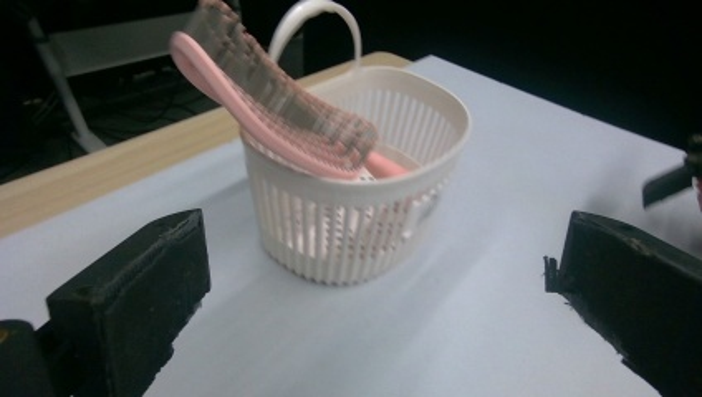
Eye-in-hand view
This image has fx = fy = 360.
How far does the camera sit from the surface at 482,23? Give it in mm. 1224 mm
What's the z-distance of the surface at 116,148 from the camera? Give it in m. 0.376 m
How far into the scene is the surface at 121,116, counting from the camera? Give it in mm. 1544 mm
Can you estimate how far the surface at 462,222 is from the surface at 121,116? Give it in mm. 1682 mm
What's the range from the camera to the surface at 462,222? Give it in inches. 12.7 in
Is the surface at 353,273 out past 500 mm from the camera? no
